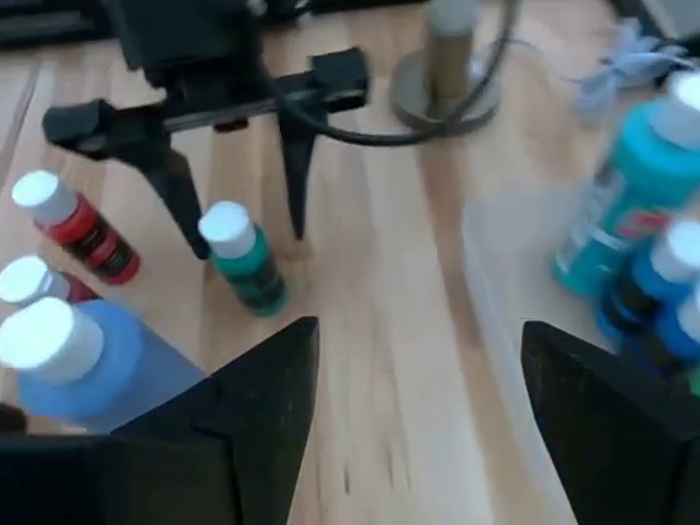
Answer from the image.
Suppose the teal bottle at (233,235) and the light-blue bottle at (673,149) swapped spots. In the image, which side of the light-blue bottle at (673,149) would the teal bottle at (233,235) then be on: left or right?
right
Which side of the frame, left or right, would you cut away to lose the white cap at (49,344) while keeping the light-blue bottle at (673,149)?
left
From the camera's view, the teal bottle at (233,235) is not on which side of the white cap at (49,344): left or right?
left
